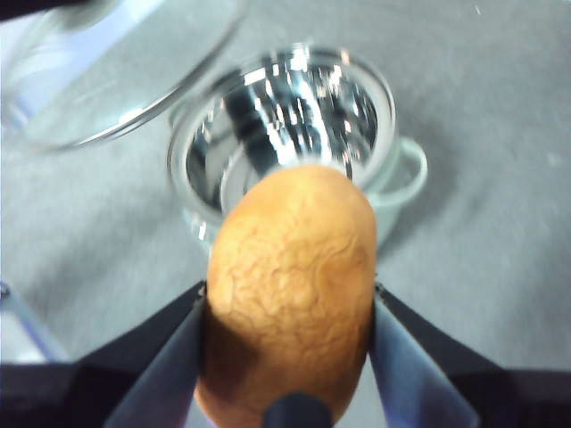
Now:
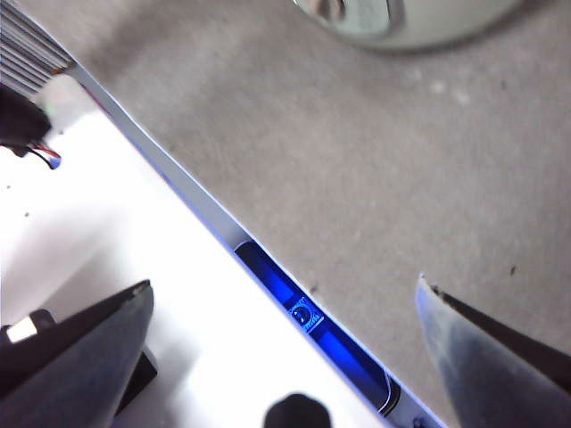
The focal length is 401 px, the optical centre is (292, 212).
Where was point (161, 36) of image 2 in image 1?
[101, 275]
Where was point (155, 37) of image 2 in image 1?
[96, 276]
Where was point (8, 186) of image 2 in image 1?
out of view
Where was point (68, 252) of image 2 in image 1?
out of view
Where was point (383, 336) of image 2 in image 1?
out of view
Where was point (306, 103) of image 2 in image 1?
hidden
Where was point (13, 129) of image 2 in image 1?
out of view
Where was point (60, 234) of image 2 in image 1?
out of view
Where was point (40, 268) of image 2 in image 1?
out of view
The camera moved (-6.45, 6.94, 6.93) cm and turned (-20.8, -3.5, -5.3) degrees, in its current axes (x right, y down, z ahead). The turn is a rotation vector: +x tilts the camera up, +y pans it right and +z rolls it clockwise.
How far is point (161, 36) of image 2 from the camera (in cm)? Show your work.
In image 1: (101, 275)
Lens distortion: small
Corrected for the turn = (101, 275) rotated by (20.8, 3.5, 5.3) degrees = (129, 111)
Parallax in y = 111 - 36 = 75 px
Pixels from centre = 111 - 212 = -101 px
Depth = (focal length × move down - pixels from centre × move ahead) / parallax = (401 × 6.94 - (-101) × 6.93) / 75 = (2782.94 - (-699.93)) / 75 = 3482.87 / 75 = 46.4 cm
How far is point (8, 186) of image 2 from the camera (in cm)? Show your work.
In image 1: out of view, so can't triangulate
Depth by eye ≈ 48.0 cm
